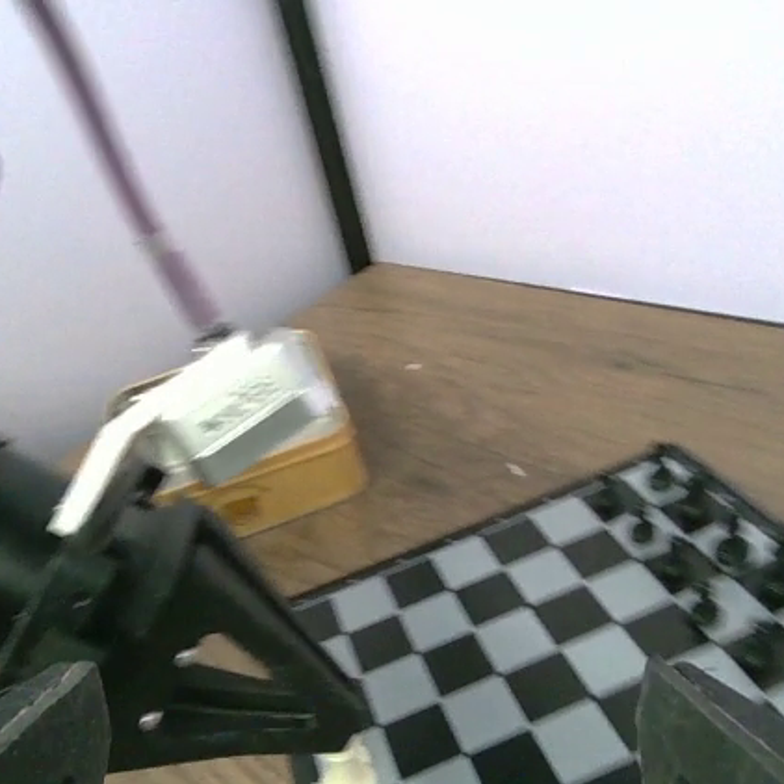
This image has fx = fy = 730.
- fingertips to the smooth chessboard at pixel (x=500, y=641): 28.9cm
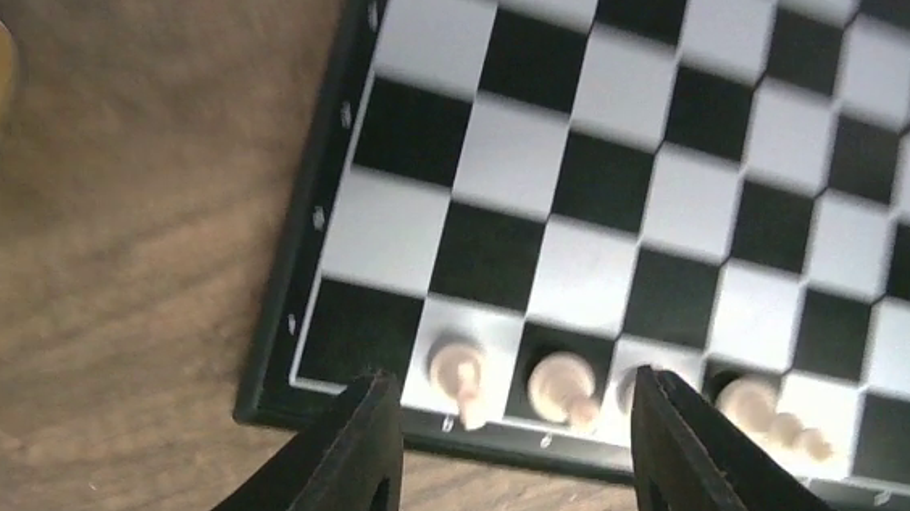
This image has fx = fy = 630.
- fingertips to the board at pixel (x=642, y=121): 13.3cm
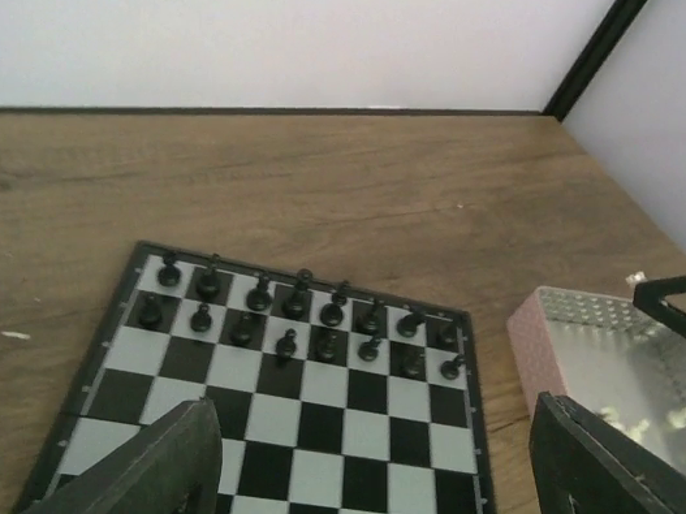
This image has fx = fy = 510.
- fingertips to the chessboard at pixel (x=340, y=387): 27.6cm
